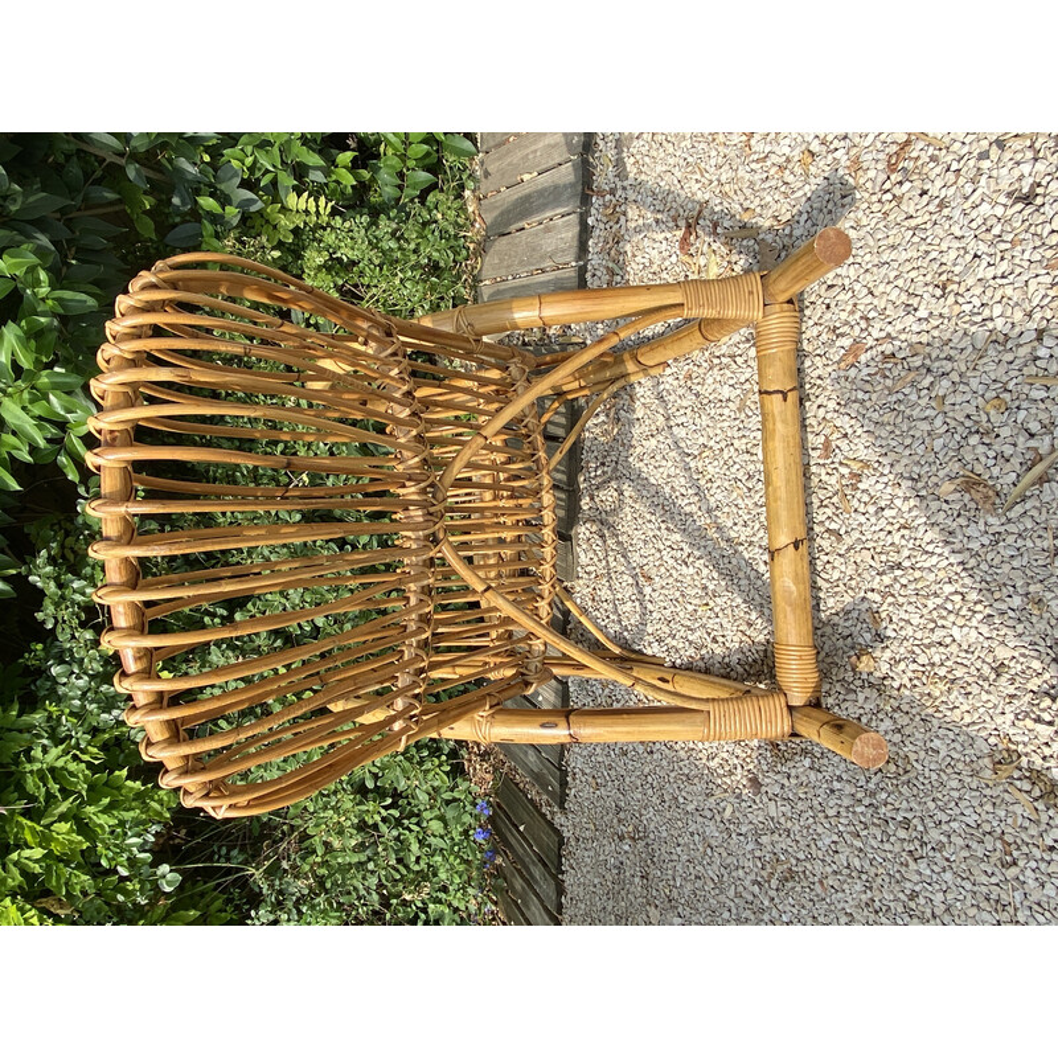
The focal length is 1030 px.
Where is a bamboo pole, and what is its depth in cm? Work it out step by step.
Position in the image: (784, 503)
Edges: (773, 308), (796, 701)
Size in the image = √((796 - 773)² + (701 - 308)²) = 394 px
Real size ≈ 42.0 cm
Depth = focal length · real size / size in the image = 1030 · 42.0 / 394 = 109.8 cm
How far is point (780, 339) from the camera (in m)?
1.072
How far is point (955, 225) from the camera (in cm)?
104.2
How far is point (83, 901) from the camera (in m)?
1.348
